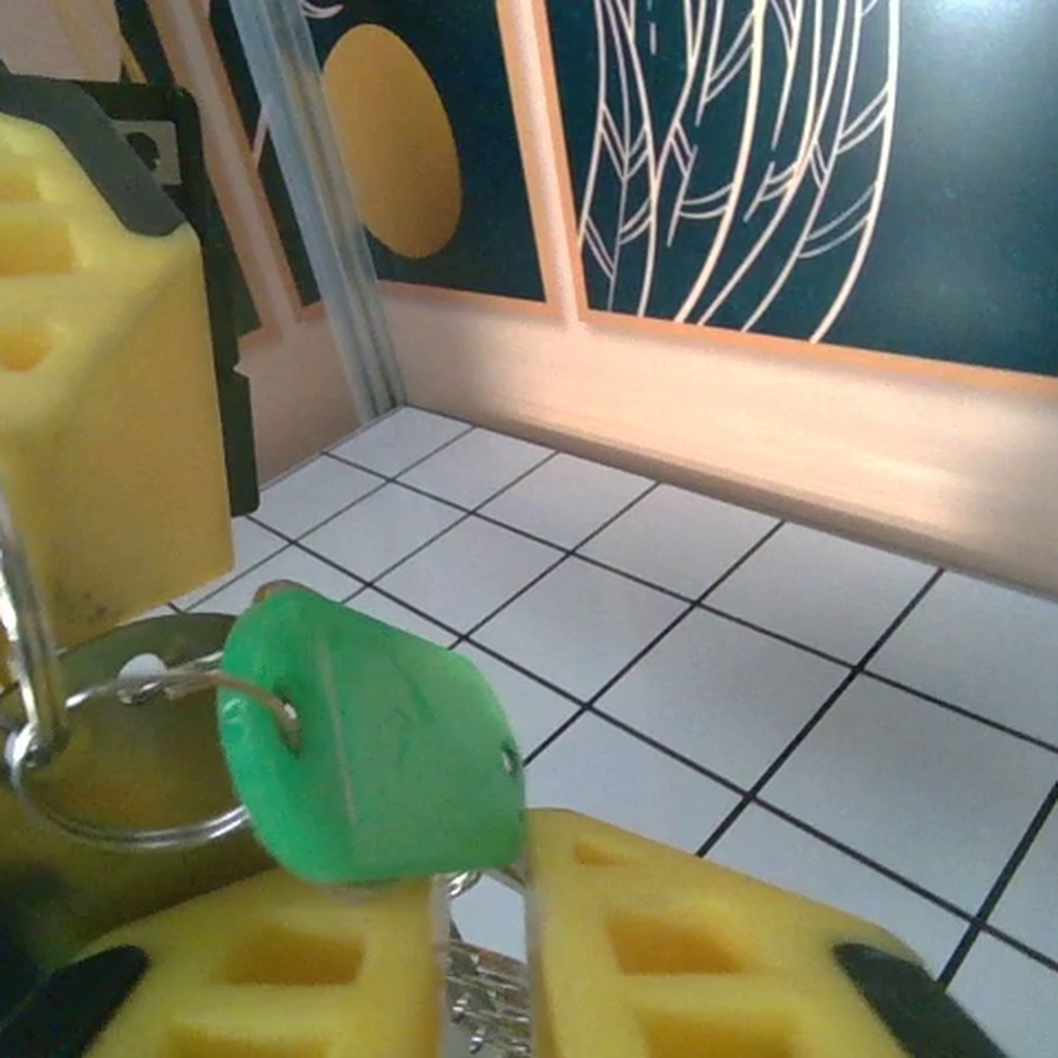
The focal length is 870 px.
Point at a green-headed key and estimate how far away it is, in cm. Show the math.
Pixel: (371, 739)
Opposite edges: (356, 611), (384, 881)
Apparent span = √((384 − 356)² + (881 − 611)²) = 271 px
True span ≈ 2.4 cm
Depth = focal length × true span ÷ apparent span = 870 × 2.4 ÷ 271 = 7.7 cm
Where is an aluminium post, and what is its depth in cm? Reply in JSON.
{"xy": [316, 199], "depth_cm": 76.4}
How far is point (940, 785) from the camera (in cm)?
38.4
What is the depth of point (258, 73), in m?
0.710
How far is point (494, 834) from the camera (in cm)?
8.2
